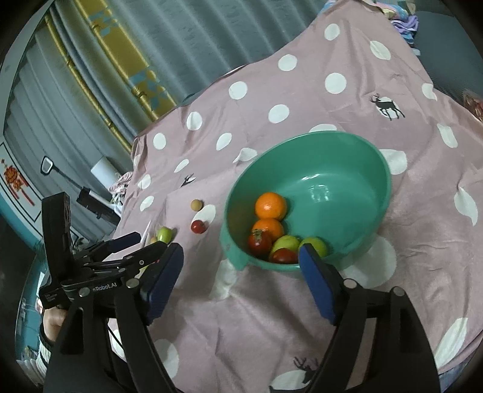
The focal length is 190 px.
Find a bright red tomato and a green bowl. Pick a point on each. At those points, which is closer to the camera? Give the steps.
Bright red tomato: pixel (259, 240), depth ~ 20.3 cm
Green bowl: pixel (332, 178), depth ~ 26.0 cm
Compare the depths: 20.3 < 26.0
Closer to the camera: bright red tomato
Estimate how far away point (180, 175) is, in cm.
61.6
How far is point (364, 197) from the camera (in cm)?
21.1
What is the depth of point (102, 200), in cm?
125.5
